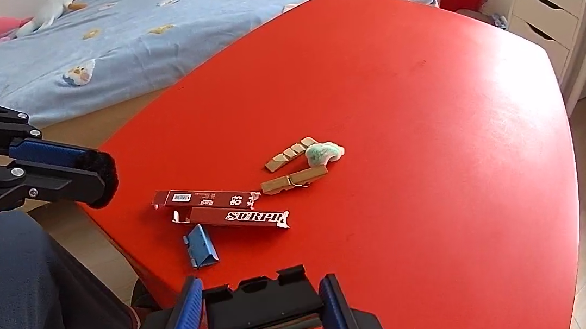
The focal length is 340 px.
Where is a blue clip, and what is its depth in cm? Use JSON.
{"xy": [199, 252], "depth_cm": 25.5}
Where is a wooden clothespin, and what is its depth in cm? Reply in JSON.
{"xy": [294, 181], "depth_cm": 29.1}
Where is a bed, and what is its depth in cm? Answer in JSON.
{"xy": [177, 7], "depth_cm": 89.2}
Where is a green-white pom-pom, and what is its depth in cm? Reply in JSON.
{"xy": [322, 153], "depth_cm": 29.6}
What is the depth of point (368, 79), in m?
0.40
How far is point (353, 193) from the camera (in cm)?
28.5
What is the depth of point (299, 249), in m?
0.26
